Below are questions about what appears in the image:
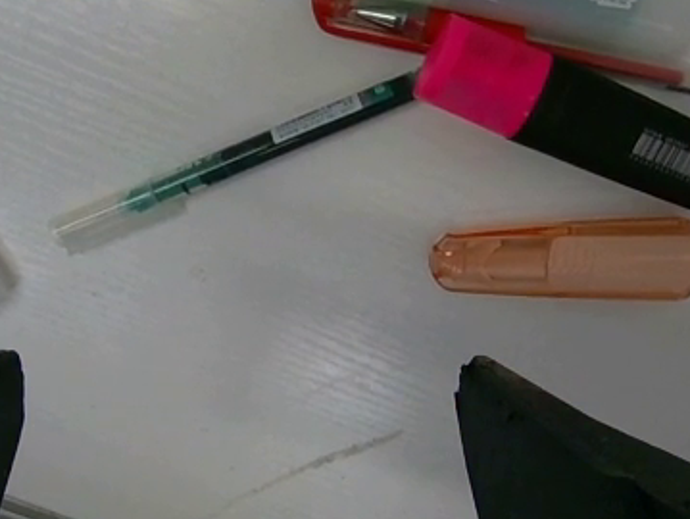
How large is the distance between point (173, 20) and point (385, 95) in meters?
0.07

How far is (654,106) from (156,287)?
17.0 cm

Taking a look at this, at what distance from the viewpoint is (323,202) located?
25.5cm

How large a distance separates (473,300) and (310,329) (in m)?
0.06

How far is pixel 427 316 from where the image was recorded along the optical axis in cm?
26.7

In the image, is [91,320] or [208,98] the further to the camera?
[91,320]

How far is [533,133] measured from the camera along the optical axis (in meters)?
0.23

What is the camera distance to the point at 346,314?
267 millimetres

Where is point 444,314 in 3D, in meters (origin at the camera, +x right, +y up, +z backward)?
(0.034, -0.019, -0.267)

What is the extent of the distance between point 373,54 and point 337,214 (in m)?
0.05

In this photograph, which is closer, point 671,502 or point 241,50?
point 671,502

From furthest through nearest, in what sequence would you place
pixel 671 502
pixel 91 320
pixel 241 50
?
pixel 91 320 > pixel 241 50 > pixel 671 502

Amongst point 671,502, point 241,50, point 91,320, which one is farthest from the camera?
point 91,320

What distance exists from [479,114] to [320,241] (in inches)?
2.65

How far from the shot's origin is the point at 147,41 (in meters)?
0.24

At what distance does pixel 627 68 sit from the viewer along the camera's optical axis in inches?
9.38

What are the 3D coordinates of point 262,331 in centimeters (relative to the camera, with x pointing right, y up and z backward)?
(-3.0, -2.6, -26.8)

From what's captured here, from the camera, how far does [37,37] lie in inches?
9.35

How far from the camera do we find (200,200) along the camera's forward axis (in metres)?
0.25

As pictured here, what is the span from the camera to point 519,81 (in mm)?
225

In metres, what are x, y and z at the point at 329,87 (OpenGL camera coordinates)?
(-0.005, 0.055, -0.244)

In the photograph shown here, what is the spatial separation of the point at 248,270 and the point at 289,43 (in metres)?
0.08

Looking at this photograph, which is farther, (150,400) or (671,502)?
(150,400)
